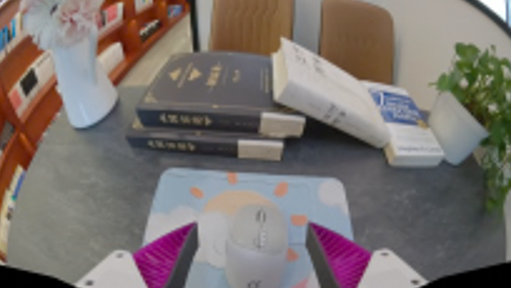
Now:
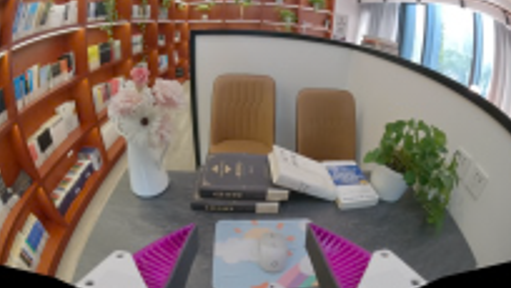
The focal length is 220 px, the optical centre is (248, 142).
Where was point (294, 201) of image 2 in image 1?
[312, 141]
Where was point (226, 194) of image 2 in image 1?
[183, 118]
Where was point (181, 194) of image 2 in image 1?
[125, 120]
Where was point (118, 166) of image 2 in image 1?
hidden
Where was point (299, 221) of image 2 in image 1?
[319, 182]
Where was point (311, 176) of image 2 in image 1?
[347, 97]
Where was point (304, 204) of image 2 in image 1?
[330, 148]
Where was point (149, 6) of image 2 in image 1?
out of view
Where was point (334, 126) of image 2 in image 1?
[368, 47]
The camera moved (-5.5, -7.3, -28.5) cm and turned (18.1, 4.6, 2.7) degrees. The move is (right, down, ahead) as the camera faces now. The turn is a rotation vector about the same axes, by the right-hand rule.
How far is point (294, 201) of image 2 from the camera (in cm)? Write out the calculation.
Match in image 1: (312, 141)
Lens distortion: small
With the camera's turn undone = (312, 141) rotated by (-18.1, -4.6, -2.7) degrees = (297, 209)
Shift in y = 209 - 201 = 8 px, too small to triangulate
Depth by eye ≈ 61.4 cm
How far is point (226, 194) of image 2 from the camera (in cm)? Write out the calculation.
Match in image 1: (183, 118)
Lens distortion: small
With the camera's turn undone = (183, 118) rotated by (-18.1, -4.6, -2.7) degrees = (162, 192)
Shift in x = 162 - 226 = -64 px
Pixels from centre = 162 - 248 = -86 px
Depth = (focal length · move right - pixels from centre · move ahead) / shift = (220 · (-5.5) - (-86) · (-28.5)) / (-64) = (-1210 - 2451) / (-64) = -3661 / (-64) = 57.2 cm
